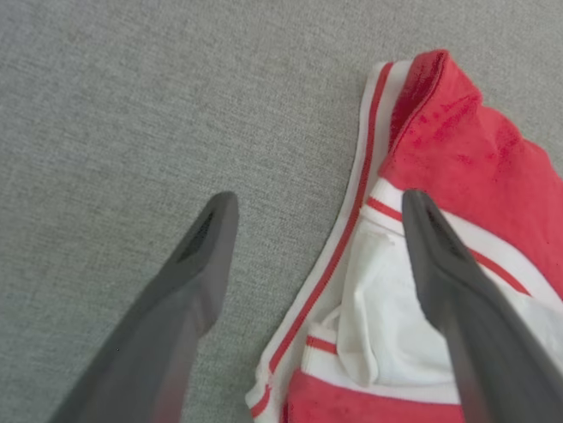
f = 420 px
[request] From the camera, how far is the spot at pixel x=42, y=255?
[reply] roughly 14.4 cm
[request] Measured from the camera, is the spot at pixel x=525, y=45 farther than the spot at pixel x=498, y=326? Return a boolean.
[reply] true
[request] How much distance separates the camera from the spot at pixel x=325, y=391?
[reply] roughly 15.5 cm
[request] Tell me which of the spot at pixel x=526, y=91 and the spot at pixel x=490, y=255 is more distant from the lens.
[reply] the spot at pixel x=526, y=91
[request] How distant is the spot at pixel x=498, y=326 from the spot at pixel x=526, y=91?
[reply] roughly 20.7 cm
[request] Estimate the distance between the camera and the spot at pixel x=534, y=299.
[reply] roughly 17.3 cm
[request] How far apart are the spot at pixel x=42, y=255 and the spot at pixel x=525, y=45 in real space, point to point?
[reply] roughly 26.6 cm
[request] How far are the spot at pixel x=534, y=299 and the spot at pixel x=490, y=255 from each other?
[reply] roughly 2.8 cm
